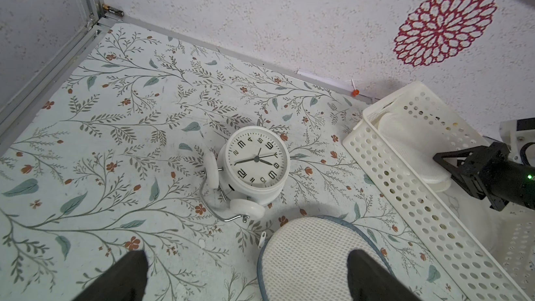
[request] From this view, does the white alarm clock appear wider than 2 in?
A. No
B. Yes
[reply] B.
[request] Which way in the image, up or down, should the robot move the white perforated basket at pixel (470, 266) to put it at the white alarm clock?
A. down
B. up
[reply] B.
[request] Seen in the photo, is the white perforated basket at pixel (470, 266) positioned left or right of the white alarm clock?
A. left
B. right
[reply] B.
